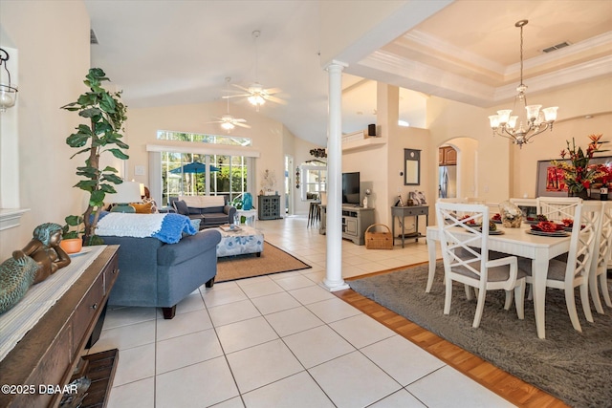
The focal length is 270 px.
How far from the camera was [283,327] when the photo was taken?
221cm

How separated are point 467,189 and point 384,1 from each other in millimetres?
5369

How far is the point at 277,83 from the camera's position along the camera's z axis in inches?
246

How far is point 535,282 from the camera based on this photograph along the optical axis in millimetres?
2068

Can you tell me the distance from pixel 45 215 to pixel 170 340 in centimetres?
141

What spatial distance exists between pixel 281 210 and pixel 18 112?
7.92m

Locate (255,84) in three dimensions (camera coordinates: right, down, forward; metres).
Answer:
(-0.85, -2.04, 4.64)

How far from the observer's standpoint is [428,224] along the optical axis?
19.8 ft

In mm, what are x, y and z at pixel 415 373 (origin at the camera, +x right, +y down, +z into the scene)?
(672, 1039, 1674)

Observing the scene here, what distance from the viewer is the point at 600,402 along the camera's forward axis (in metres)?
1.41

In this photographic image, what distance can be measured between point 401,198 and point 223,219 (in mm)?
3874

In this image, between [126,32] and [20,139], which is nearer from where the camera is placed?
[20,139]

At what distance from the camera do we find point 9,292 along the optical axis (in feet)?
2.97

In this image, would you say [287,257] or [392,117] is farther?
[392,117]

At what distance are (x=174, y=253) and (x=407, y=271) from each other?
2.75 m

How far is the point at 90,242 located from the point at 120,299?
55 centimetres

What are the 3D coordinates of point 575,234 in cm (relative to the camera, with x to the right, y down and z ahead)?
(207, 24, 210)

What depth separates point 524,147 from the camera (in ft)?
15.1

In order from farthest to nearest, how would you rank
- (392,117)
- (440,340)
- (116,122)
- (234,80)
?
(234,80)
(392,117)
(116,122)
(440,340)

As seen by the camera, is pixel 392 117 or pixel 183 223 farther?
pixel 392 117

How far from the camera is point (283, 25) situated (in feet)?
13.0

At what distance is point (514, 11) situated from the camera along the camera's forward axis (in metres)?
2.90

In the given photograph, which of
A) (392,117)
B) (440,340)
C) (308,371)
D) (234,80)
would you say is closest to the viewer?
(308,371)
